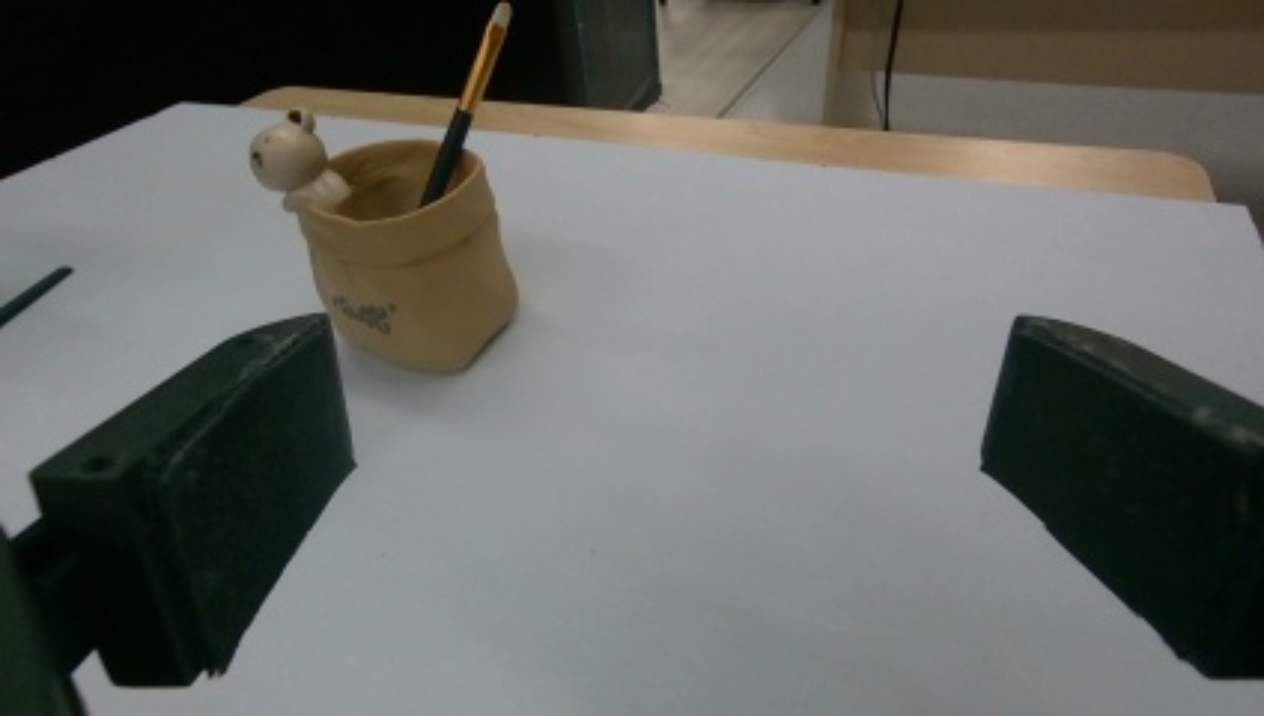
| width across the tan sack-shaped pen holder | 7.6 centimetres |
